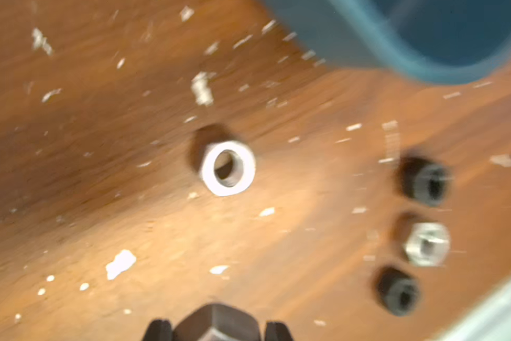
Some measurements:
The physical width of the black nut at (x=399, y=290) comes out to 3 cm.
